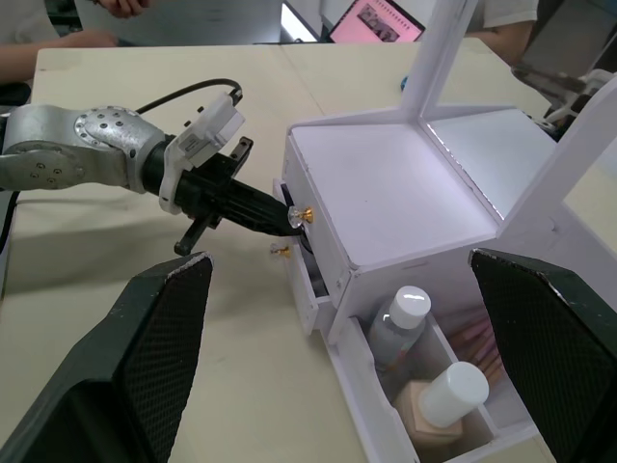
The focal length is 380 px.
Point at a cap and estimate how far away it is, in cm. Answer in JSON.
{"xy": [459, 390], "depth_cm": 21.6}
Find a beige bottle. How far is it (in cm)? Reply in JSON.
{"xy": [431, 409], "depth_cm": 23.4}
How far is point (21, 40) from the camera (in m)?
0.83
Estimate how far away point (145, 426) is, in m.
0.06
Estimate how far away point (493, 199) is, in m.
0.30
